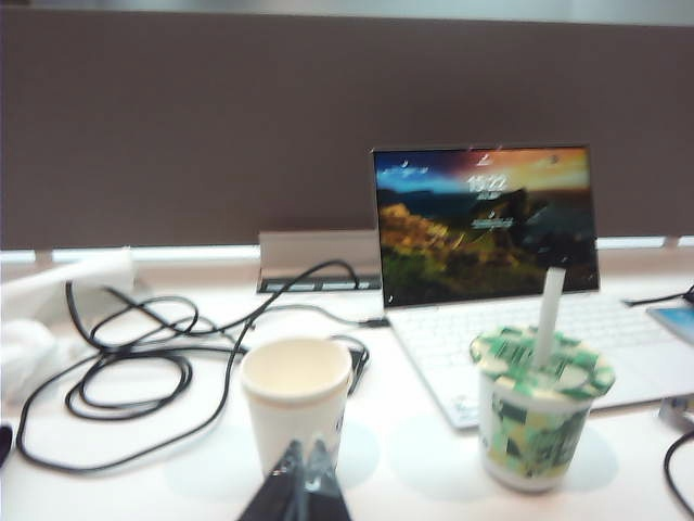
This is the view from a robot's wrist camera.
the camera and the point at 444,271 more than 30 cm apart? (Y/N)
Y
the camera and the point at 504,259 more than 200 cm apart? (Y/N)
N
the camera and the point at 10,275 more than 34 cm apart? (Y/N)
Y
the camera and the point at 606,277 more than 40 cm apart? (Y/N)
Y
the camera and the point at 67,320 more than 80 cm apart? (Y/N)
N
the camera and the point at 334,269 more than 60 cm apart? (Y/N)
Y
